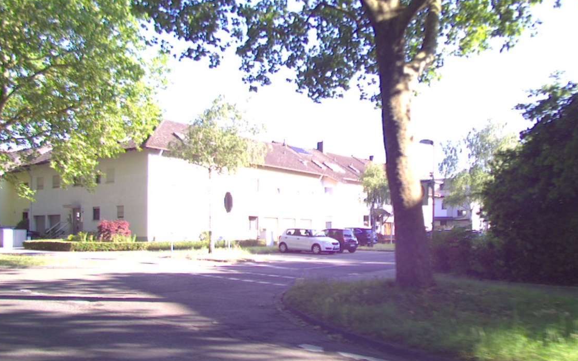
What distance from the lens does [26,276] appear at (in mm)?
16739

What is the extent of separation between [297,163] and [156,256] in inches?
1016

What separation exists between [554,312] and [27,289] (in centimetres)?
1180

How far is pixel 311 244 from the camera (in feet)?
95.3

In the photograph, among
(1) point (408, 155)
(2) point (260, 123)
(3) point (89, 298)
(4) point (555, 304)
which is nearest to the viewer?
(4) point (555, 304)

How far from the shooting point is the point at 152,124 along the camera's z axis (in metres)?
27.1

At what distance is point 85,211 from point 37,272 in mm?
23631

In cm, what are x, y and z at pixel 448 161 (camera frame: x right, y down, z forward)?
(1794, -208, 5790)

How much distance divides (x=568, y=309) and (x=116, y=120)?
20899 mm

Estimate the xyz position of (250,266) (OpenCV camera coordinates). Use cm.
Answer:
(-160, 347, 2122)

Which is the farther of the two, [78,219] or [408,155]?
[78,219]

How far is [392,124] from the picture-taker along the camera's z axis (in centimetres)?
903

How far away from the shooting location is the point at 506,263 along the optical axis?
14.3 m

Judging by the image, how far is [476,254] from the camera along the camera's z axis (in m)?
14.1

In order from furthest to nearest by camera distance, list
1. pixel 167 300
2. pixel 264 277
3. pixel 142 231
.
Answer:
pixel 142 231, pixel 264 277, pixel 167 300

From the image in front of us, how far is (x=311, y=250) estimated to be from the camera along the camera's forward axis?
2910cm

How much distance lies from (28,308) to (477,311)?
8.08 meters

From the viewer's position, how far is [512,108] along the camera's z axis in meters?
13.6

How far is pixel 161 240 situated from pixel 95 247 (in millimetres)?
5670

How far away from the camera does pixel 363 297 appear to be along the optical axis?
8502 mm

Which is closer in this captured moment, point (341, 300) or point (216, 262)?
point (341, 300)

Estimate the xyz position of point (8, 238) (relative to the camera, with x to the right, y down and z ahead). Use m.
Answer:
(-20.40, 4.16, 38.28)

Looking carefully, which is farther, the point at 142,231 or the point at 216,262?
the point at 142,231
